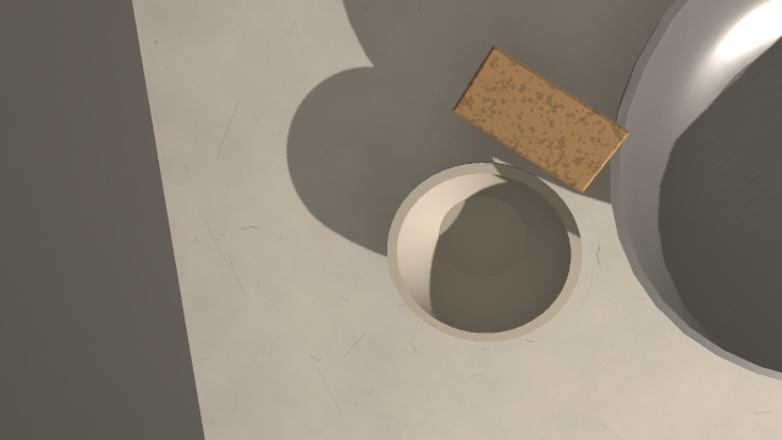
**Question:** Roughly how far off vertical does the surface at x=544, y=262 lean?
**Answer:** 41 deg.

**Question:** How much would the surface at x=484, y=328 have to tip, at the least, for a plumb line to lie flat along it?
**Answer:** 14 deg.

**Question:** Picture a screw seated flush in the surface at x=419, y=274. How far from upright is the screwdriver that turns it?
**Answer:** 57 deg.

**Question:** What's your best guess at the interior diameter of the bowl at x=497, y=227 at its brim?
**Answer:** 3 in.

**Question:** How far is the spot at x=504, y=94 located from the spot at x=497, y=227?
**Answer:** 4 in.

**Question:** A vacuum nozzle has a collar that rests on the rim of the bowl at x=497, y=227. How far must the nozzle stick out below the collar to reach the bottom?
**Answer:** 1 in.

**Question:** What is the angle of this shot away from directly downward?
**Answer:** 21 deg.

